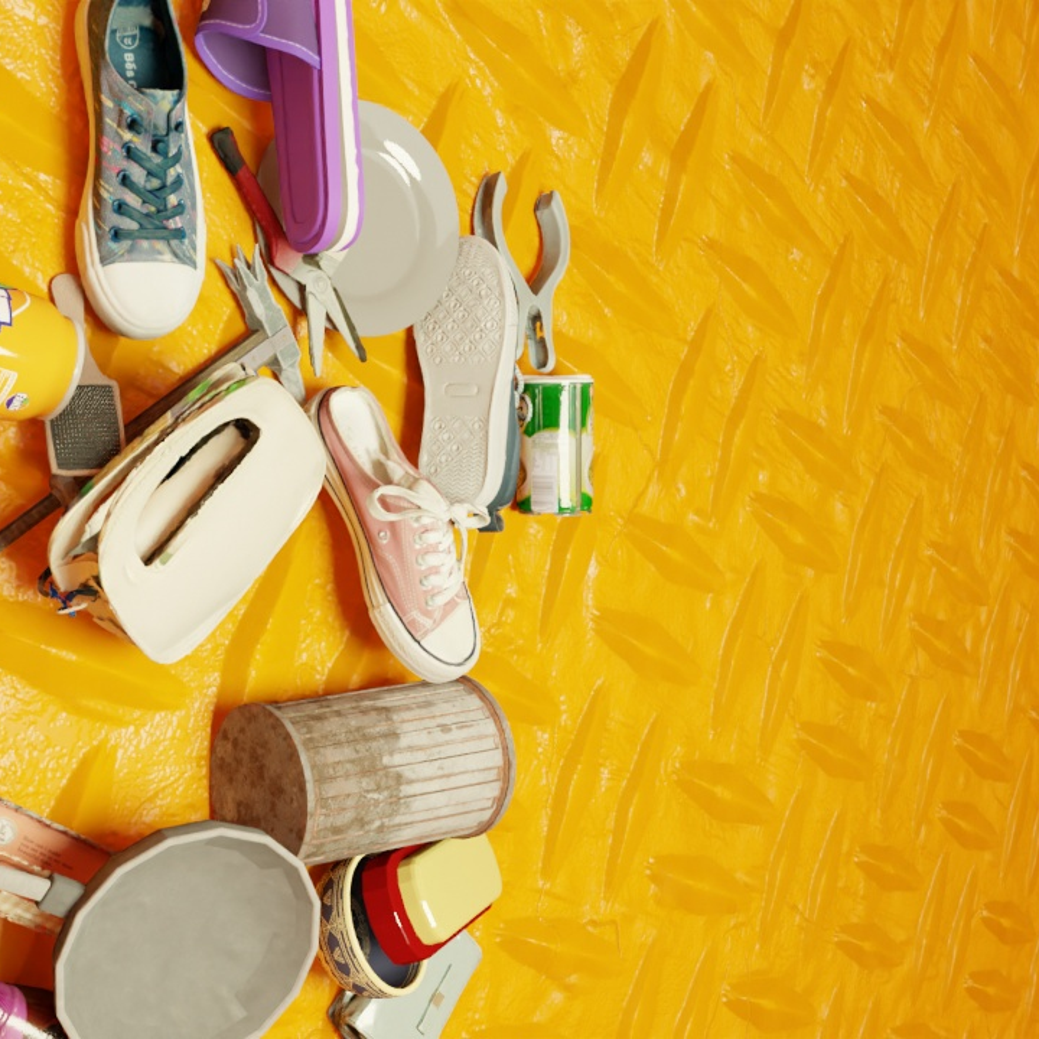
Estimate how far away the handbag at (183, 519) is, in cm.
83.1
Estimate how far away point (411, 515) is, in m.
0.937
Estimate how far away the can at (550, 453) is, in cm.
115.3
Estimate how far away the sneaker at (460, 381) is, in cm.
107.1
